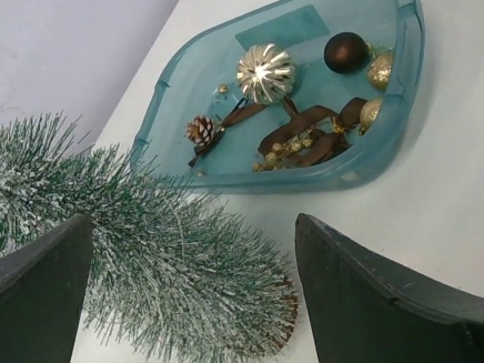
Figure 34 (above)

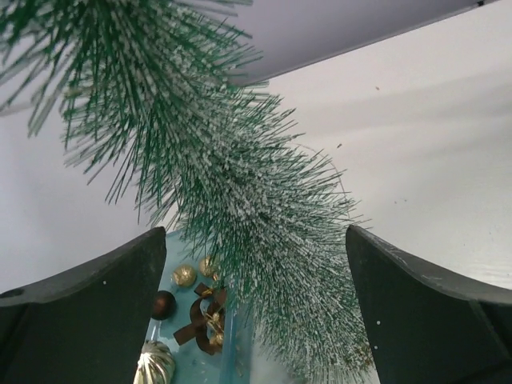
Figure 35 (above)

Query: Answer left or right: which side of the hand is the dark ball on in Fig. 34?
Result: right
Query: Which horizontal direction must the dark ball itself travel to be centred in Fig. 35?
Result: right
